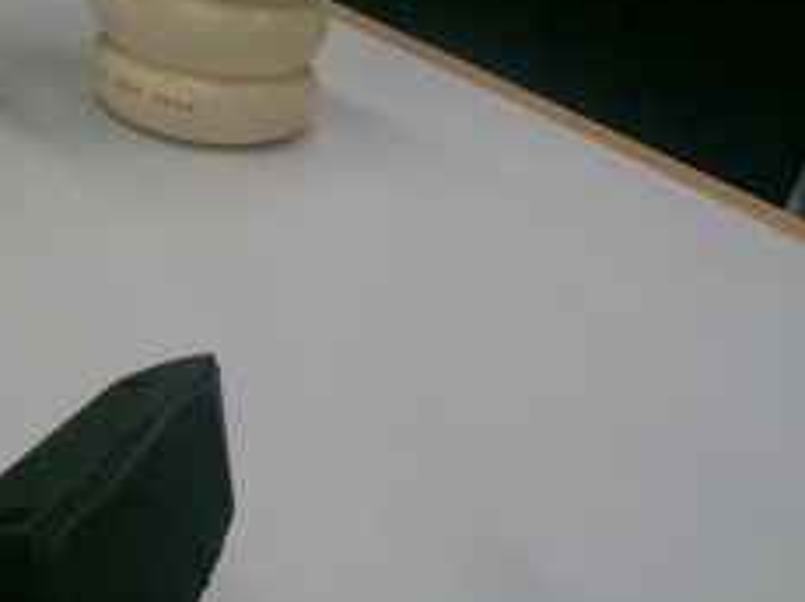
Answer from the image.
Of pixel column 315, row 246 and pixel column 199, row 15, pixel column 315, row 246 is lower.
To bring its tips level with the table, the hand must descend 0.086 m.
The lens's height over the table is 0.151 m.
